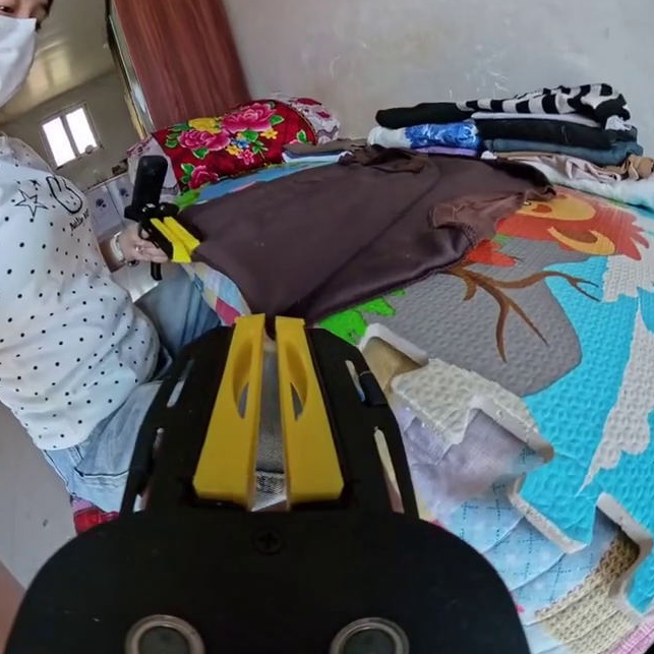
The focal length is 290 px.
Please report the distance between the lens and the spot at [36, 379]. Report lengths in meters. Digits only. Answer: 0.304
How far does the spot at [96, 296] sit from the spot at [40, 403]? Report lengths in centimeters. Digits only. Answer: 22.7
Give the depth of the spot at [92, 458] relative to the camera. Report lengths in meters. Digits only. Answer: 0.362
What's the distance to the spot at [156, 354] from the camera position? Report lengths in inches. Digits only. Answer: 22.2
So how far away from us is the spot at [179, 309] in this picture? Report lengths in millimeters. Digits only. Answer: 788
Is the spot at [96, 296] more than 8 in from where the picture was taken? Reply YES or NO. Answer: YES.
